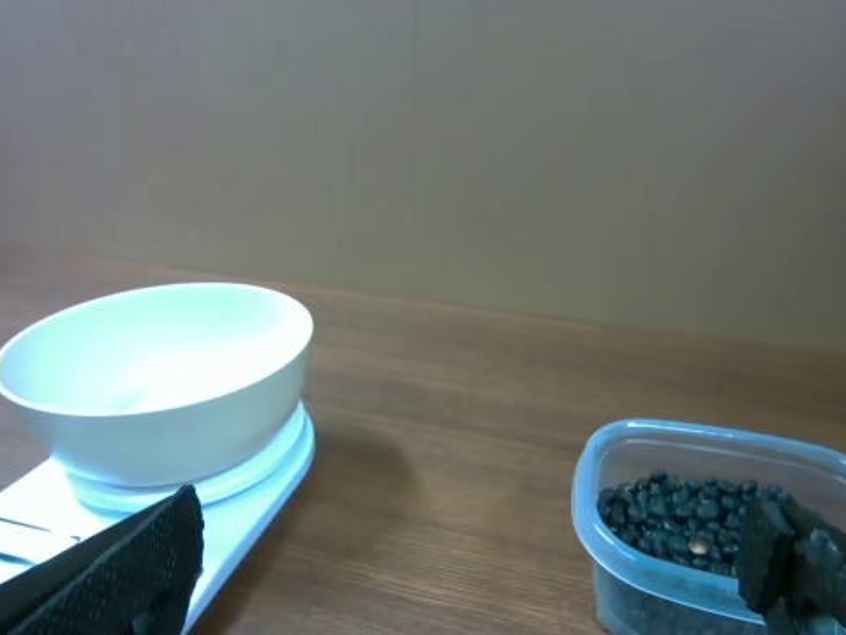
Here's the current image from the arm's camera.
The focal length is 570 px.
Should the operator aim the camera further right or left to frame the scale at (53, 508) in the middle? left
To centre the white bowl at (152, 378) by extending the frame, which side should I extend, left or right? left
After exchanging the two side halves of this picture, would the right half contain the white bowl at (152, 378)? yes
